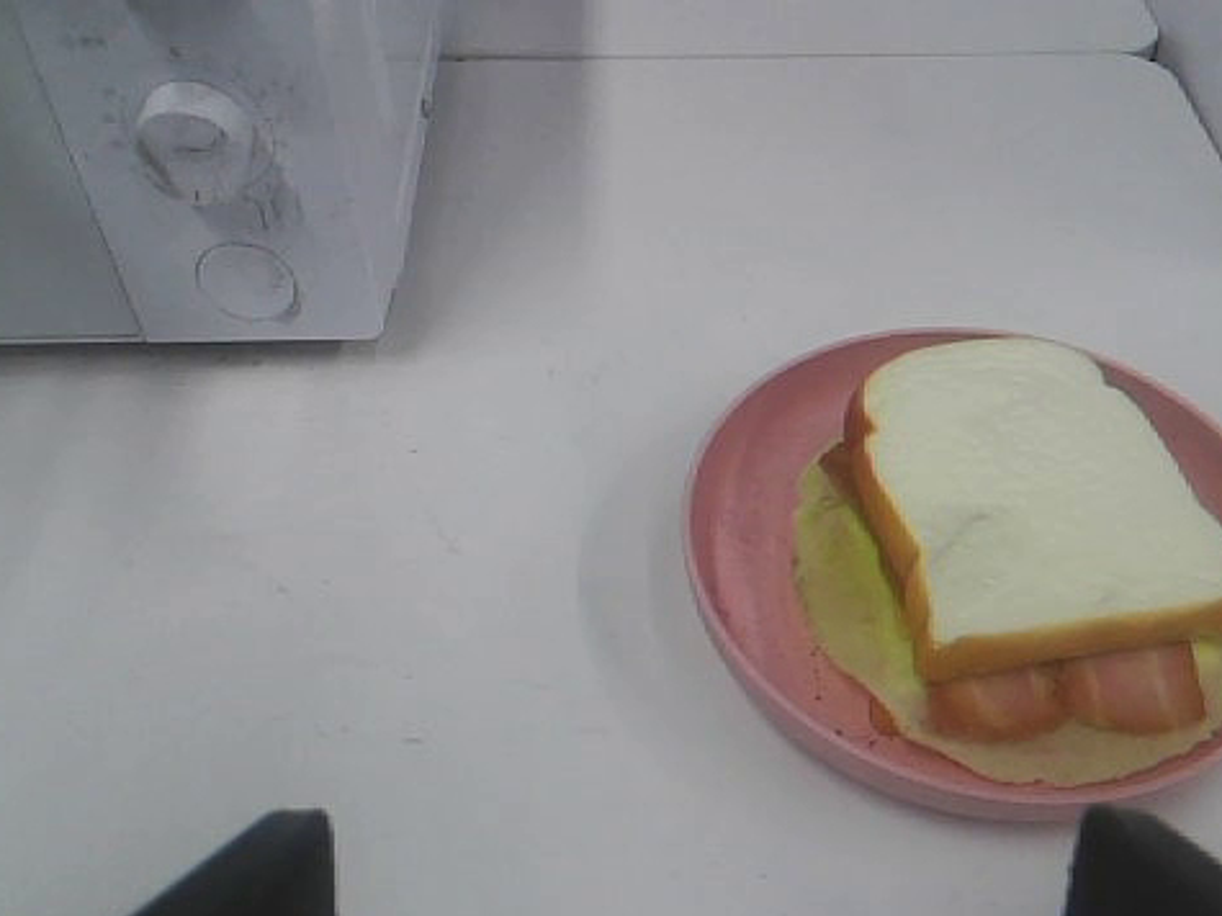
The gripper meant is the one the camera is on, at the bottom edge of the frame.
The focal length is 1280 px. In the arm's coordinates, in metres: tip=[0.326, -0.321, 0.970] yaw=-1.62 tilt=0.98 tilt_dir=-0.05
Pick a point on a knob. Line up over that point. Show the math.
Knob: pixel (199, 140)
Where the gripper would land: below the image
Error right in the image ≈ -0.157 m
Error up in the image ≈ 0.315 m
Image right, in the arm's axes = (cos(yaw), sin(yaw)) = (cos(-1.62), sin(-1.62)) = (-0.049, -0.999)
Image up, in the arm's axes = (-sin(yaw), cos(yaw)) = (0.999, -0.049)
Move = error right × image right + error up × image up = -0.157 × (-0.049, -0.999) + 0.315 × (0.999, -0.049) = (0.322, 0.141) m
Target = tip + move = (0.326, -0.321) + (0.322, 0.141) = (0.648, -0.180) m
Length of the move = √(0.322² + 0.141²) = 0.352 m
Already lined up (within 0.02 m)? 0.352 ≥ 0.02, so no
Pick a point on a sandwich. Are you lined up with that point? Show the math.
Sandwich: pixel (1017, 567)
Where the gripper would land: below the image
Error right in the image ≈ 0.104 m
Error up in the image ≈ 0.185 m
Image right, in the arm's axes = (cos(yaw), sin(yaw)) = (cos(-1.62), sin(-1.62)) = (-0.049, -0.999)
Image up, in the arm's axes = (-sin(yaw), cos(yaw)) = (0.999, -0.049)
Move = error right × image right + error up × image up = 0.104 × (-0.049, -0.999) + 0.185 × (0.999, -0.049) = (0.180, -0.113) m
Target = tip + move = (0.326, -0.321) + (0.180, -0.113) = (0.506, -0.434) m
Length of the move = √(0.180² + (-0.113)²) = 0.213 m
Lined up (within 0.02 m)? 0.213 ≥ 0.02, so no
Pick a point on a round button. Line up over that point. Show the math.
Round button: pixel (245, 281)
Where the gripper would land: below the image
Error right in the image ≈ -0.162 m
Error up in the image ≈ 0.325 m
Image right, in the arm's axes = (cos(yaw), sin(yaw)) = (cos(-1.62), sin(-1.62)) = (-0.049, -0.999)
Image up, in the arm's axes = (-sin(yaw), cos(yaw)) = (0.999, -0.049)
Move = error right × image right + error up × image up = -0.162 × (-0.049, -0.999) + 0.325 × (0.999, -0.049) = (0.333, 0.146) m
Target = tip + move = (0.326, -0.321) + (0.333, 0.146) = (0.659, -0.175) m
Length of the move = √(0.333² + 0.146²) = 0.364 m
Already lined up (within 0.02 m)? 0.364 ≥ 0.02, so no
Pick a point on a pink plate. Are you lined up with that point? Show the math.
Pink plate: pixel (742, 487)
Where the gripper would land: below the image
Error right in the image ≈ 0.023 m
Error up in the image ≈ 0.250 m
Image right, in the arm's axes = (cos(yaw), sin(yaw)) = (cos(-1.62), sin(-1.62)) = (-0.049, -0.999)
Image up, in the arm's axes = (-sin(yaw), cos(yaw)) = (0.999, -0.049)
Move = error right × image right + error up × image up = 0.023 × (-0.049, -0.999) + 0.250 × (0.999, -0.049) = (0.249, -0.035) m
Target = tip + move = (0.326, -0.321) + (0.249, -0.035) = (0.575, -0.356) m
Length of the move = √(0.249² + (-0.035)²) = 0.251 m
Lined up (within 0.02 m)? 0.251 ≥ 0.02, so no
